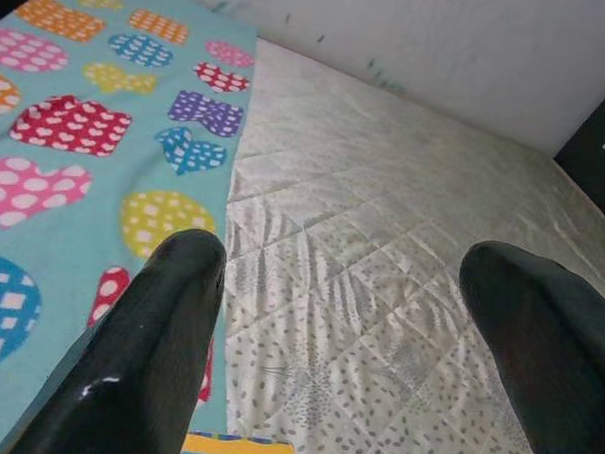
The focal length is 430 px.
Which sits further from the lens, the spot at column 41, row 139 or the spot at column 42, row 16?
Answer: spot at column 42, row 16
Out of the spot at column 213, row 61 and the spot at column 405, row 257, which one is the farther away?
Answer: spot at column 213, row 61
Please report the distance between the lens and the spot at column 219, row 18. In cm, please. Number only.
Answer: 124.1
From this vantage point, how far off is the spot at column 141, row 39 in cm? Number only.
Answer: 94.6
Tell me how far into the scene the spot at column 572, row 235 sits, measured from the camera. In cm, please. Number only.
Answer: 116.1
